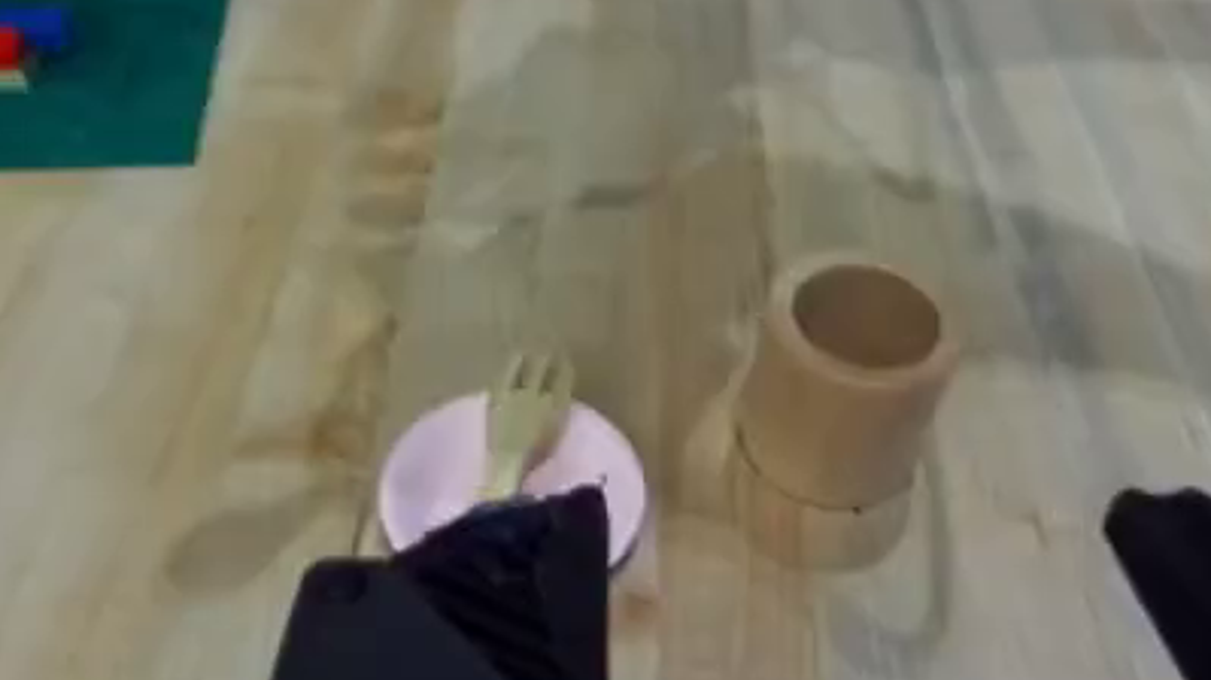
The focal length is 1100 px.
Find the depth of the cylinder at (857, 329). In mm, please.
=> 352 millimeters
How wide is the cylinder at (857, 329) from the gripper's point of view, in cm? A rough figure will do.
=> 5 centimeters
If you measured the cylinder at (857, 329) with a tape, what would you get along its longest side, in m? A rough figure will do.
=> 0.08 meters
